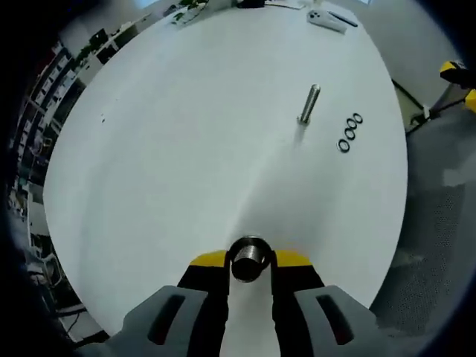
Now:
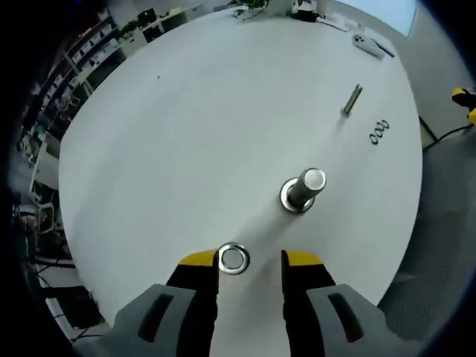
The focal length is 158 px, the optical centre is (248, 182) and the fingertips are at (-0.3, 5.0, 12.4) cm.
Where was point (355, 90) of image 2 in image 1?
[311, 93]
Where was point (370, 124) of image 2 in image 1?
[338, 125]
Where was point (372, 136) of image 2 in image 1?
[341, 142]
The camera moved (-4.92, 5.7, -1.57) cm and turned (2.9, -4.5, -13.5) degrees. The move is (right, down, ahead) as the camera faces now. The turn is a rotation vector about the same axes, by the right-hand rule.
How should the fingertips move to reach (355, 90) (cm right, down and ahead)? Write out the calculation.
Match in image 1: (311, 93)
Lens distortion: too large to triangulate
Depth by eye ≈ 14.7 cm
Right of the camera ≈ 14.3 cm
Down from the camera ≈ -12.2 cm
Offset = (right, down, depth) - fingertips = (14.3, -12.2, 14.7) - (-0.3, 5.0, 12.4) = (14.6, -17.2, 2.3) cm
Between the fingers? no
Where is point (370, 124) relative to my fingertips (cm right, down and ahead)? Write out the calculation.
Match in image 1: (338, 125)
Lens distortion: too large to triangulate
Depth by eye ≈ 19.2 cm
Right of the camera ≈ 20.2 cm
Down from the camera ≈ -9.6 cm
Offset = (right, down, depth) - fingertips = (20.2, -9.6, 19.2) - (-0.3, 5.0, 12.4) = (20.5, -14.6, 6.8) cm
Between the fingers? no
